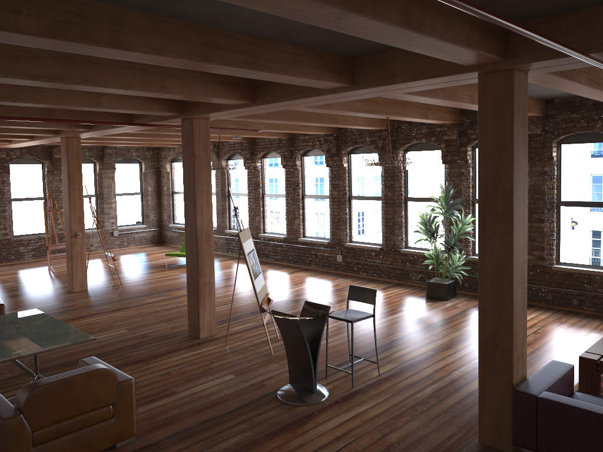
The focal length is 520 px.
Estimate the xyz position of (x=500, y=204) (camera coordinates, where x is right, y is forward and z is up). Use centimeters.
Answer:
(159, 416, -2)

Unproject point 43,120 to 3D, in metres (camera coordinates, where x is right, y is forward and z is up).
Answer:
(-3.23, 6.53, 1.01)

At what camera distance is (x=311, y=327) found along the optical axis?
216 inches

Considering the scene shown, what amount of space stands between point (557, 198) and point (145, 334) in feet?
22.4

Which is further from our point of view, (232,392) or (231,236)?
(231,236)

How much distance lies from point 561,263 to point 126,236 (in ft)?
40.9

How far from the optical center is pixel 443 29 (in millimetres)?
3264

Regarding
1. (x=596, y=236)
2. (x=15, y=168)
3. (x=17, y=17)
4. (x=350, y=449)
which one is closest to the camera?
(x=17, y=17)

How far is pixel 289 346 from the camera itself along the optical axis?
214 inches

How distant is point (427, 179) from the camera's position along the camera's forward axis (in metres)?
10.3

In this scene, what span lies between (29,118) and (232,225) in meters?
8.60

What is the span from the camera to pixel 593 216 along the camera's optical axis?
322 inches

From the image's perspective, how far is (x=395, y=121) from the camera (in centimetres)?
1044

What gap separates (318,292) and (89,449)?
6.05 metres

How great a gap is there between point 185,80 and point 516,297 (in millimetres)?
3722

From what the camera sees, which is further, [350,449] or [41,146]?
[41,146]

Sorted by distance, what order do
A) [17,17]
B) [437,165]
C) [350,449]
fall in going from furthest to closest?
[437,165] → [350,449] → [17,17]

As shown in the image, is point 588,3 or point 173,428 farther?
point 173,428

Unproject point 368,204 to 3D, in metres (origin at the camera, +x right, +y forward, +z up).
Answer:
(1.45, 11.30, -0.06)

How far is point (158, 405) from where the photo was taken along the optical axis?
526 centimetres

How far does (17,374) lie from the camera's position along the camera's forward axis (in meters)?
6.16

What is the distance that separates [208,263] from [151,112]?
87.0 inches

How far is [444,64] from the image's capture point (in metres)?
4.30
